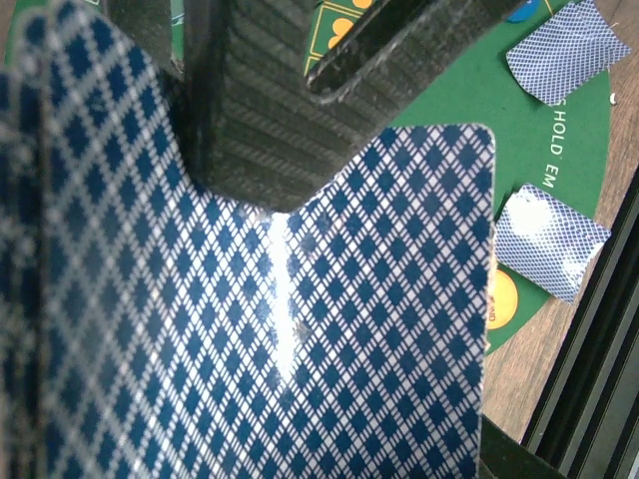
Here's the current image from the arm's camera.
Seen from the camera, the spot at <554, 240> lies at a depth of 12 inches.
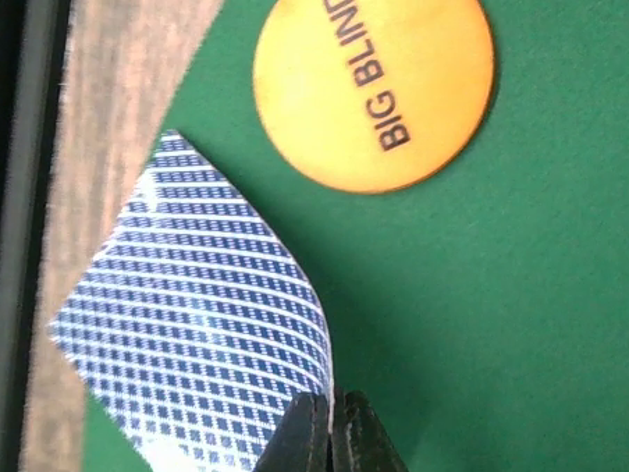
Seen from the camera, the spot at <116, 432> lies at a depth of 5 inches.
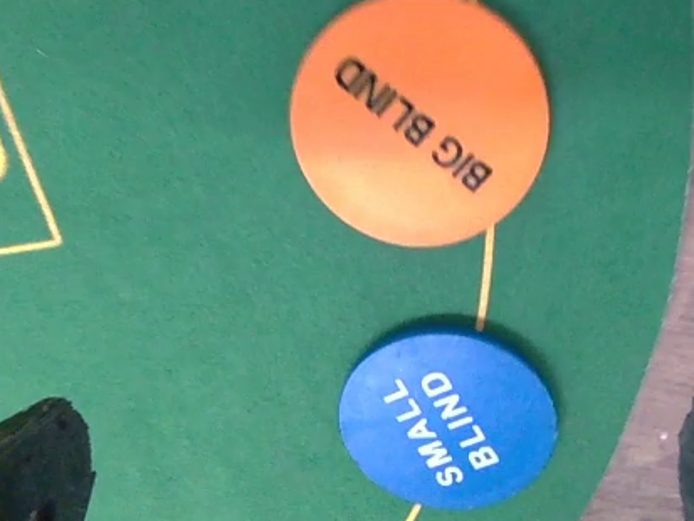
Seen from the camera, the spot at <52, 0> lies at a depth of 5 inches.
